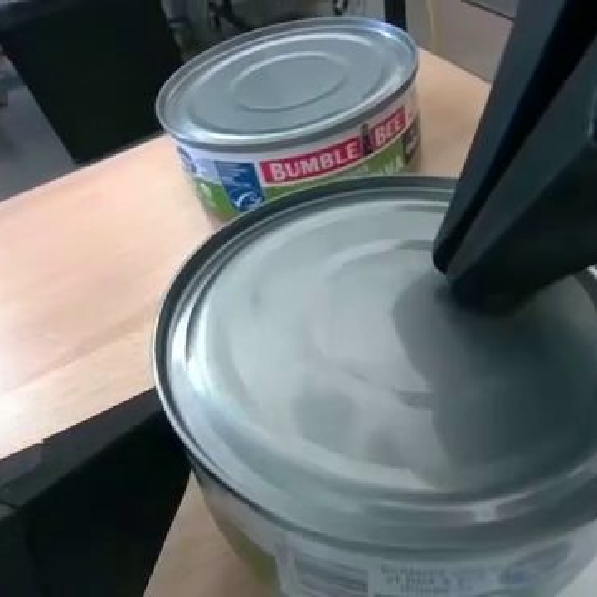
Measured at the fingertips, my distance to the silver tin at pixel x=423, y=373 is 2 cm.
